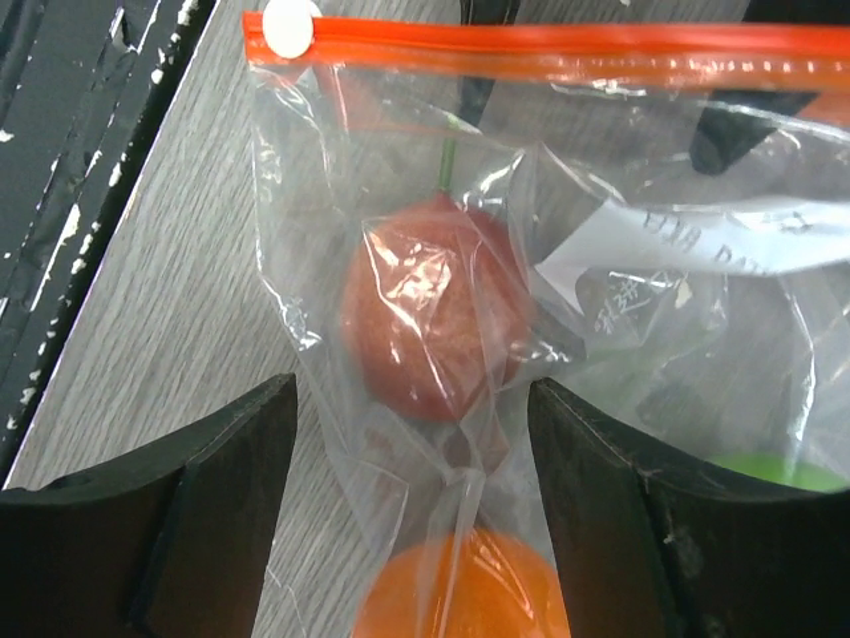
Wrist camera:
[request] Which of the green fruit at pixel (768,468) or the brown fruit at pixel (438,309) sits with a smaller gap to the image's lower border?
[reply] The green fruit.
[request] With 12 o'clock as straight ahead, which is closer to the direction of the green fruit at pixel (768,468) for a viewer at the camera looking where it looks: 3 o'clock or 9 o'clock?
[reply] 3 o'clock.
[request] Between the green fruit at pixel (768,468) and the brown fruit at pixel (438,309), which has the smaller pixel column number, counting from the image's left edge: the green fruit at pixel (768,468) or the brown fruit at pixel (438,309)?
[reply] The brown fruit.
